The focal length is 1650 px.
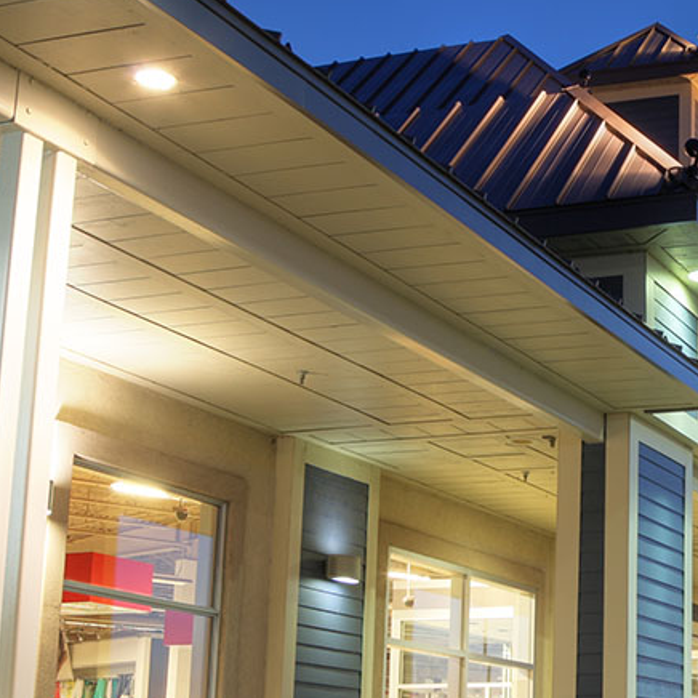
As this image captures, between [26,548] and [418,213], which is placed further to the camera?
[418,213]

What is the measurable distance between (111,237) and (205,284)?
95 centimetres

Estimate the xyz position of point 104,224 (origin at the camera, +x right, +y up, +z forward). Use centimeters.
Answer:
(-128, 65, 880)

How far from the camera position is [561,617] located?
42.4 ft

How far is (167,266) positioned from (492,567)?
9074 mm

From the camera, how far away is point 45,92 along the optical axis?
745 centimetres

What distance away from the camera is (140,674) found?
1269 cm

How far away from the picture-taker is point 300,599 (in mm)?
14039

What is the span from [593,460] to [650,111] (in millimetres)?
5299

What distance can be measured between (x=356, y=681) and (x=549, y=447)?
2.89m

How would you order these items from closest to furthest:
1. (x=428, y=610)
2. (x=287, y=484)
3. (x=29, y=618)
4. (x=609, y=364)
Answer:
(x=29, y=618) → (x=609, y=364) → (x=287, y=484) → (x=428, y=610)

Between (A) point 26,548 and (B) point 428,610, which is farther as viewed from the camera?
(B) point 428,610

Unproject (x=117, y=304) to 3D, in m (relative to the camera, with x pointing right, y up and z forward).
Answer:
(-1.43, 0.27, 10.36)

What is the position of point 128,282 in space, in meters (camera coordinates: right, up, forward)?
(-1.30, 0.39, 9.85)

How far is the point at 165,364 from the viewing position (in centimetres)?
1184

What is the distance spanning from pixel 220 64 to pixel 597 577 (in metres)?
7.12

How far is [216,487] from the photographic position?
13273 millimetres

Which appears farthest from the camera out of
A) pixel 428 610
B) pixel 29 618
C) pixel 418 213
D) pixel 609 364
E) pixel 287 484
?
pixel 428 610

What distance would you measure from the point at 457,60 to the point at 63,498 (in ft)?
21.9

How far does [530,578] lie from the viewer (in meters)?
18.7

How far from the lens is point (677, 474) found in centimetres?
1432

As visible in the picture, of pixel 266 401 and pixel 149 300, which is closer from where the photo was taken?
pixel 149 300

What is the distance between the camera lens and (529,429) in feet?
43.7
